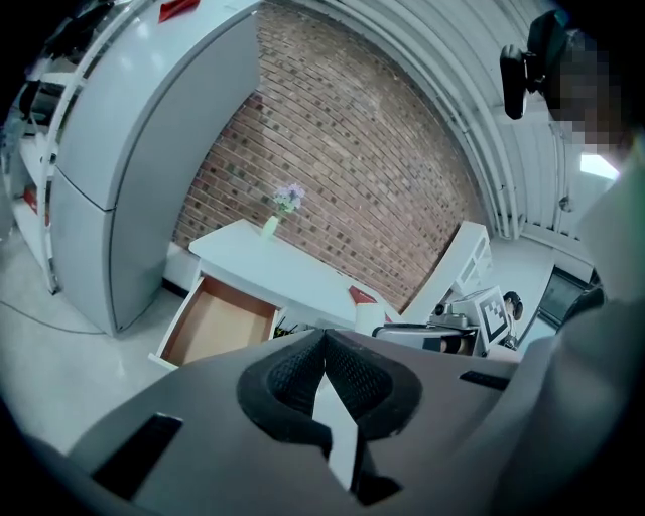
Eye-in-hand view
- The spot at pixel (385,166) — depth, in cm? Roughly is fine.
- roughly 106 centimeters
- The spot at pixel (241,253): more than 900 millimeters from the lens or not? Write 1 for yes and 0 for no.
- 0
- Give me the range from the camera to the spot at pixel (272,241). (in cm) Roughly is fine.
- roughly 89 centimeters
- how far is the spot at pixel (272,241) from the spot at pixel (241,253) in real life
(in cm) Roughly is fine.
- roughly 38 centimeters
